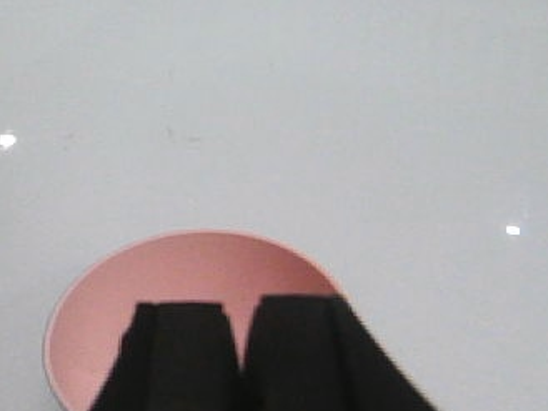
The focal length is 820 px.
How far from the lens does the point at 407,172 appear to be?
22.36 inches

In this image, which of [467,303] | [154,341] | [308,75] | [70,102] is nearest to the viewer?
[154,341]

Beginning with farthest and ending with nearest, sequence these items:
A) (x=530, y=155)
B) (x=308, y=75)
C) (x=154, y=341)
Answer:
1. (x=308, y=75)
2. (x=530, y=155)
3. (x=154, y=341)

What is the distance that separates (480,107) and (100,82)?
0.996 feet

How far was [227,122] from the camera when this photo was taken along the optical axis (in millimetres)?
616

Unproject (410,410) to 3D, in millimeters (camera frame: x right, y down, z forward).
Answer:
(13, 20, 84)

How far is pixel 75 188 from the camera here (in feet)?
1.771

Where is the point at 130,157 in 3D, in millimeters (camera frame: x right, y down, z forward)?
(-101, -34, 574)

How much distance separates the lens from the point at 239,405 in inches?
3.61

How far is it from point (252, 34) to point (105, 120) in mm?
195

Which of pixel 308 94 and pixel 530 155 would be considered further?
pixel 308 94

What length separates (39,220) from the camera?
51.2 cm

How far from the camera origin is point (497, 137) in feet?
1.988

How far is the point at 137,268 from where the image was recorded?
0.407 meters

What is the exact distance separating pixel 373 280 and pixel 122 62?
33.1 cm

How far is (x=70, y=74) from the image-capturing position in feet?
2.218

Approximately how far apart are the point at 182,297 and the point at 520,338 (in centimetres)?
17.8

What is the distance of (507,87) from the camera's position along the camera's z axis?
67.0 cm

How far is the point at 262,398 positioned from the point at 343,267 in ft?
1.315

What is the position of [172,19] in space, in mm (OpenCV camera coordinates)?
(-97, -179, 772)

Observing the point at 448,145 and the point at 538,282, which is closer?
the point at 538,282

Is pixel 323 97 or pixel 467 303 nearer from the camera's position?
pixel 467 303

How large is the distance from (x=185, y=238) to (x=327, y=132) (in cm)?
22.2
